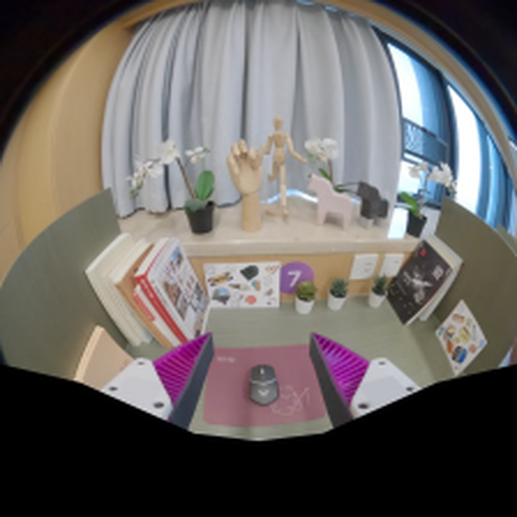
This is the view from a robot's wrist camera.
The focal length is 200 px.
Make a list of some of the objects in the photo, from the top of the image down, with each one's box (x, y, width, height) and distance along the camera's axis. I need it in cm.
1. wooden mannequin figure: [263, 115, 44, 102]; 53.3 cm
2. white potted orchid: [129, 138, 86, 95]; 52.2 cm
3. wooden hand model: [226, 141, 37, 90]; 47.4 cm
4. pink horse figurine: [307, 175, 46, 56]; 55.5 cm
5. book: [85, 233, 60, 113]; 44.9 cm
6. book: [388, 240, 64, 85]; 48.5 cm
7. book: [148, 240, 60, 99]; 42.9 cm
8. book: [111, 242, 69, 107]; 36.0 cm
9. purple round sticker: [279, 263, 35, 32]; 58.3 cm
10. sticker sheet: [203, 263, 79, 46]; 57.8 cm
11. small potted plant: [369, 275, 19, 32]; 56.1 cm
12. small potted plant: [328, 279, 21, 33]; 56.7 cm
13. small potted plant: [295, 282, 21, 32]; 56.5 cm
14. pink mouse pad: [203, 344, 125, 83]; 35.5 cm
15. black computer mouse: [249, 365, 30, 41]; 35.0 cm

